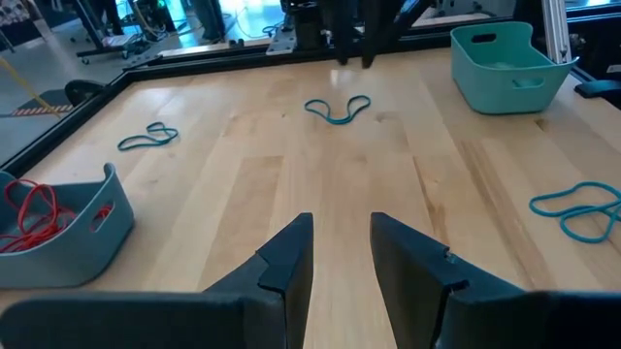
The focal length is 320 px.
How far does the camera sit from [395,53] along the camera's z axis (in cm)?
55.1

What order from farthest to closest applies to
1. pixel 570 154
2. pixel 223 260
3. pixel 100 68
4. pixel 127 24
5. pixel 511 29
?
1. pixel 127 24
2. pixel 100 68
3. pixel 511 29
4. pixel 570 154
5. pixel 223 260

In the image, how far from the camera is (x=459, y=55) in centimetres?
39.3

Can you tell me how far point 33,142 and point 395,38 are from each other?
582 mm

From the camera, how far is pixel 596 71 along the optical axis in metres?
0.54

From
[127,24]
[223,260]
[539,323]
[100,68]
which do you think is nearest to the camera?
[539,323]

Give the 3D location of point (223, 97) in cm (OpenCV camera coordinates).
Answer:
(-14.5, -13.0, 50.8)

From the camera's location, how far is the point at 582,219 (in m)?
0.24

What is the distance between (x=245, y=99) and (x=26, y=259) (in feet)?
1.12

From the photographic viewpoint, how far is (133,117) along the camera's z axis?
0.50 meters

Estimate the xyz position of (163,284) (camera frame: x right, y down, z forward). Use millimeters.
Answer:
(-119, 85, 249)

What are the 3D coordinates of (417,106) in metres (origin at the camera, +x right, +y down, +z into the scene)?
(0.135, -0.093, 0.406)

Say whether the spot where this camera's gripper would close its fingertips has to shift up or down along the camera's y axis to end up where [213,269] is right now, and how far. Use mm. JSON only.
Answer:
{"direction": "down", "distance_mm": 56}

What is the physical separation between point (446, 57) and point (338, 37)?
0.26 meters

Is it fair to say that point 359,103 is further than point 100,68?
No

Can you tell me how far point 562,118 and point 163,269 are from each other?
432 millimetres

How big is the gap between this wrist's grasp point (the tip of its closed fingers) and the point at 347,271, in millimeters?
138

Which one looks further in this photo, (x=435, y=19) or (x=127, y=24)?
(x=127, y=24)

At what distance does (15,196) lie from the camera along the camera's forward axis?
311 millimetres

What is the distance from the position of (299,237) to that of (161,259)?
0.755ft

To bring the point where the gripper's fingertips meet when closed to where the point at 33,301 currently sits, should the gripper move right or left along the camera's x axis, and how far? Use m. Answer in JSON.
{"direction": "left", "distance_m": 0.042}

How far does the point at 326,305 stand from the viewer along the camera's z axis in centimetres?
21.7

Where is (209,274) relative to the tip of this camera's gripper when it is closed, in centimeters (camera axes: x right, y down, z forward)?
(-9.3, 5.9, 14.1)

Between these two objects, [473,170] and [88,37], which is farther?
[88,37]

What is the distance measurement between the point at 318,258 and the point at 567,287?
0.17 metres

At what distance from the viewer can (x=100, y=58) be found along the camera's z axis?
155.86 inches

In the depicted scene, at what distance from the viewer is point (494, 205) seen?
0.27 meters
